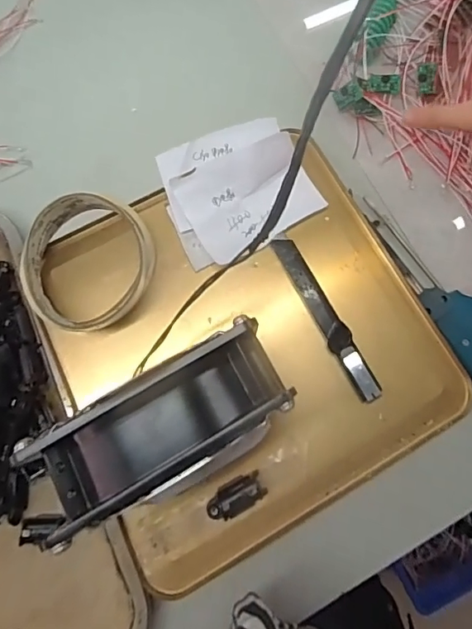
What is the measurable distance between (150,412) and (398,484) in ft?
0.78

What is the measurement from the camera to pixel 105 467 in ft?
0.78

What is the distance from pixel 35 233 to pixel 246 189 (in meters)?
0.15

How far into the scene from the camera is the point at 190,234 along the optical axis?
0.35 m

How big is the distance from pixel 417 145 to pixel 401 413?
23.7 centimetres

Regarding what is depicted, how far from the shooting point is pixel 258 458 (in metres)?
0.33

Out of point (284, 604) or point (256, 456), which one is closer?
point (256, 456)

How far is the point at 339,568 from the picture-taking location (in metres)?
0.39

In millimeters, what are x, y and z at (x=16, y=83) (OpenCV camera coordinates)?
(-211, -225, 436)

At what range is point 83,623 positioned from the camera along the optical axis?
379 millimetres

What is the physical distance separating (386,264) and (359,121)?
16.2 centimetres

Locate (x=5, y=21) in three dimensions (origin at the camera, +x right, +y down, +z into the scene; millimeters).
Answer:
(-231, -295, 441)

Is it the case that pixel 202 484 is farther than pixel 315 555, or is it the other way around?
pixel 315 555

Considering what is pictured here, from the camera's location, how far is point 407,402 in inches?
13.18

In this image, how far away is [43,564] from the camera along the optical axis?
38.4cm

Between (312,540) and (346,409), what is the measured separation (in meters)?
0.11

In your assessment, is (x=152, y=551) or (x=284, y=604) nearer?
(x=152, y=551)

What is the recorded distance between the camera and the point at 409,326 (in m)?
0.34

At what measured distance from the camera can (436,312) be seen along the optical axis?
37.8cm

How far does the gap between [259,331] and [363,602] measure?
1.236 feet

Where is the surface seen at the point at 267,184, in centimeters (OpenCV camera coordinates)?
(2.4, -10.1, 35.3)
